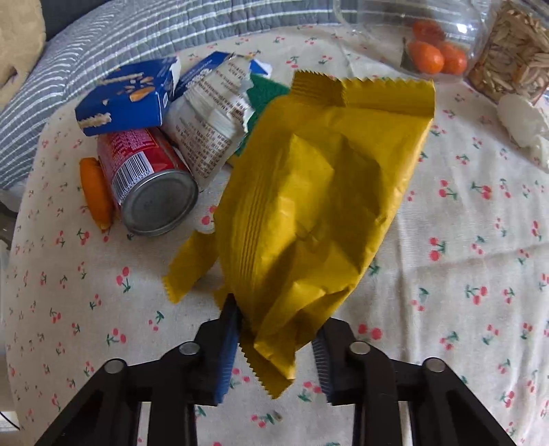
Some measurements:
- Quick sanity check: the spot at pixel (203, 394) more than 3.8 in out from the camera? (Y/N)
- N.
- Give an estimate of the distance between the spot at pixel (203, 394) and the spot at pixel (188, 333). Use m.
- About 0.092 m.
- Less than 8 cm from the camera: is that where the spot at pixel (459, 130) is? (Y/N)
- N.
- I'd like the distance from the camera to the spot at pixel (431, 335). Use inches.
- About 4.5 in.
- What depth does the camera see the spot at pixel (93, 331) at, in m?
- About 0.141 m.
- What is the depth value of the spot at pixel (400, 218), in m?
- About 0.143 m.
